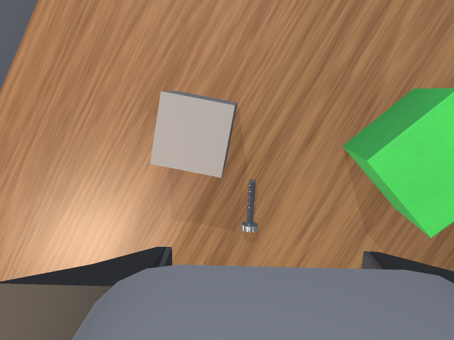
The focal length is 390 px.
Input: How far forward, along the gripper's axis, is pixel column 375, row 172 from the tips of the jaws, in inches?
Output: 3.6
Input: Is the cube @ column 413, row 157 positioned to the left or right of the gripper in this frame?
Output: right
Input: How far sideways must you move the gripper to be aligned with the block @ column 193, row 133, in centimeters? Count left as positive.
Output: +3.5
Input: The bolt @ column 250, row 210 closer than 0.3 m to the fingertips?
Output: Yes
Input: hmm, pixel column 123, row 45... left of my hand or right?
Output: left
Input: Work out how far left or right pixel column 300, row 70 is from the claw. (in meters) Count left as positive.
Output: -0.032
